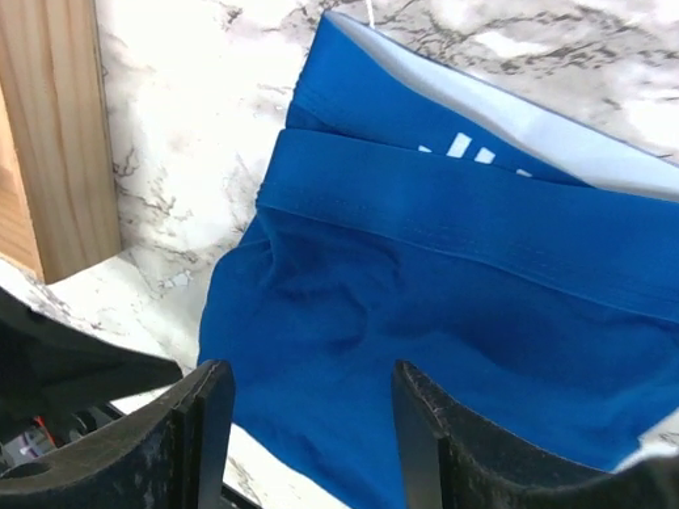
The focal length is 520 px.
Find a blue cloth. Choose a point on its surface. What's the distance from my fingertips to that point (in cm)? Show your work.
Where the fingertips would meet: pixel (311, 371), depth ≈ 14.9 cm
Blue cloth: pixel (570, 307), depth ≈ 15.4 cm
Forward = object depth - fingertip depth = 15.4 - 14.9 = 0.5 cm
Right of the fingertips ≈ 7.8 cm
Down from the fingertips ≈ -1.8 cm
Total distance = √(forward² + right² + down²) = √(0.5² + 7.8² + (-1.8)²) = 8.0 cm
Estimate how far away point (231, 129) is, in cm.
21.3
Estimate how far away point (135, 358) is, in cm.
23.6
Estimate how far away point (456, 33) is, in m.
0.152
